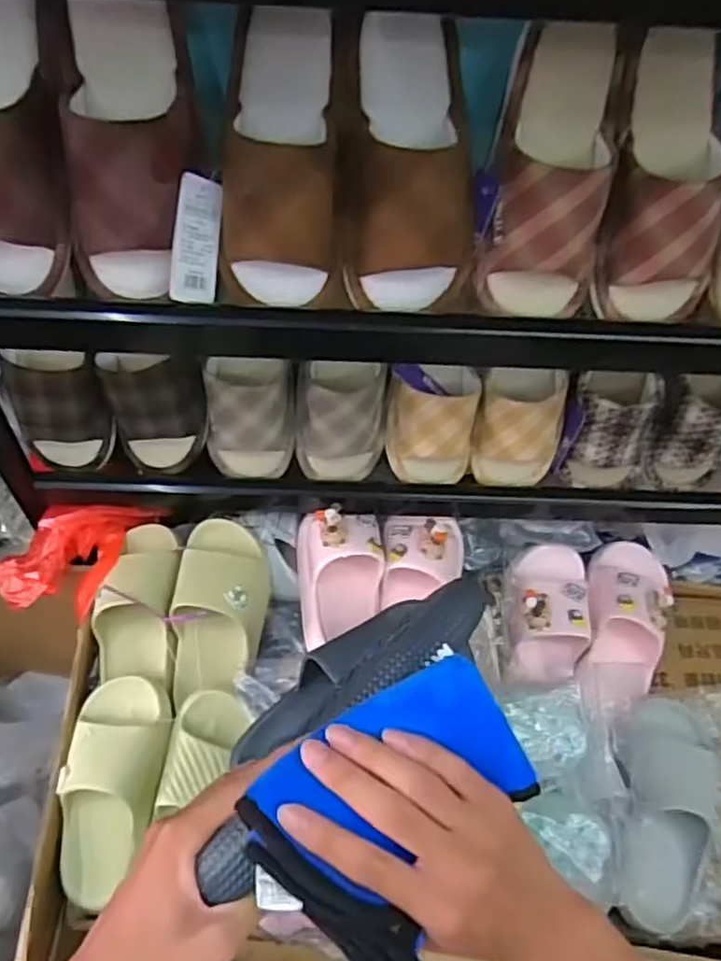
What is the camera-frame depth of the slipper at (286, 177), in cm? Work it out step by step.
Edge pixels: (279, 6), (279, 307)
Actual size parallel to the image plane ≈ 23.5 cm
Apparent size = 307 − 6 = 301 px
Focal length ≈ 690 px
Distance from the camera = focal length × actual size ÷ apparent size = 690 × 23.5 ÷ 301 = 53.9 cm
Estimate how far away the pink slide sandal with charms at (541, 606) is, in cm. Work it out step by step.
Edge pixels: (544, 544), (551, 684)
Actual size parallel to the image plane ≈ 18.1 cm
Apparent size = √((551 − 544)² + (684 − 544)²) = 140 px
Distance from the camera = focal length × actual size ÷ apparent size = 690 × 18.1 ÷ 140 = 89.2 cm
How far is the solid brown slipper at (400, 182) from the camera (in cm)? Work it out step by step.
Edge pixels: (410, 14), (408, 314)
Actual size parallel to the image plane ≈ 22.9 cm
Apparent size = √((410 − 408)² + (314 − 14)²) = 300 px
Distance from the camera = focal length × actual size ÷ apparent size = 690 × 22.9 ÷ 300 = 52.7 cm
